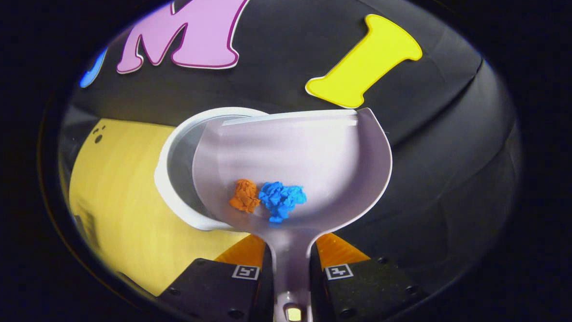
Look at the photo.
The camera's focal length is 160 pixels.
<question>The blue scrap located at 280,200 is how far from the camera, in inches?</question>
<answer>5.8 in.</answer>
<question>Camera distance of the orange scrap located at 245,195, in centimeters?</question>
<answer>Its depth is about 15.1 cm.</answer>
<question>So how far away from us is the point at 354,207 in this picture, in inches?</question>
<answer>I'd estimate 4.9 in.</answer>
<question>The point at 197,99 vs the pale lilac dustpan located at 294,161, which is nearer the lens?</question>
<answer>Going with the pale lilac dustpan located at 294,161.</answer>
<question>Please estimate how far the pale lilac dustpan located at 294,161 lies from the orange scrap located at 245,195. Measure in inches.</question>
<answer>Best guess: 2.6 in.</answer>
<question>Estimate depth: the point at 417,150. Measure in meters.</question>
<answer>About 0.418 m.</answer>
